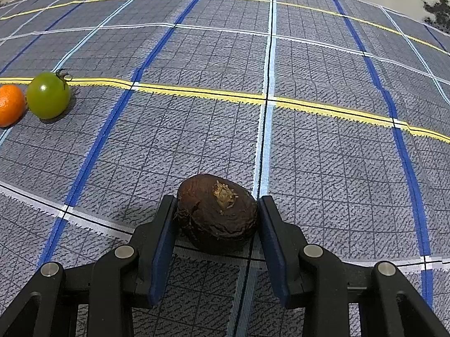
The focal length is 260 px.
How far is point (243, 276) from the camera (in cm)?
10.5
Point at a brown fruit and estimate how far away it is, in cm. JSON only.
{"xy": [216, 213], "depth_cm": 10.1}
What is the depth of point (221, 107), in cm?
17.5
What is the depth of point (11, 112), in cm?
15.9
